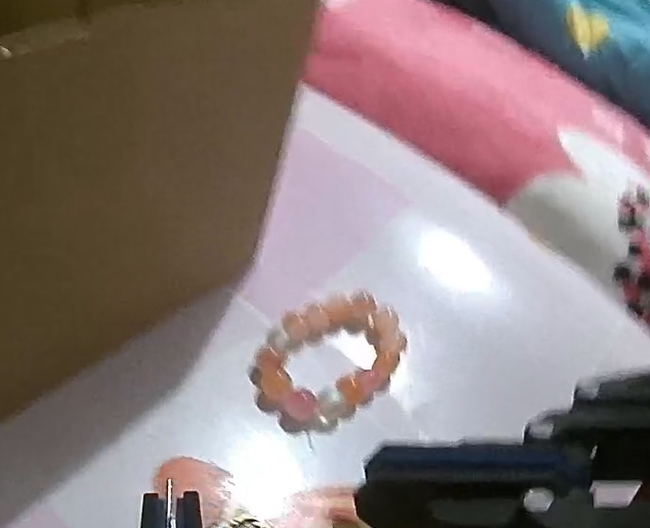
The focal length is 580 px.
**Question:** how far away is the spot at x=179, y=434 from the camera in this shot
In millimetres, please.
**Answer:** The spot at x=179, y=434 sits about 162 millimetres away.

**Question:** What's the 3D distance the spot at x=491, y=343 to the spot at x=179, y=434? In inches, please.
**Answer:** approx 5.0 inches

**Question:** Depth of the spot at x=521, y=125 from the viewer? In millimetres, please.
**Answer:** Looks like 330 millimetres.

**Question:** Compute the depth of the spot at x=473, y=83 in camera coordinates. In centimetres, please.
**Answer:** Roughly 35.2 centimetres from the viewpoint.

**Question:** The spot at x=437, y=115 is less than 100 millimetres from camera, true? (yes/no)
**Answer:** No.

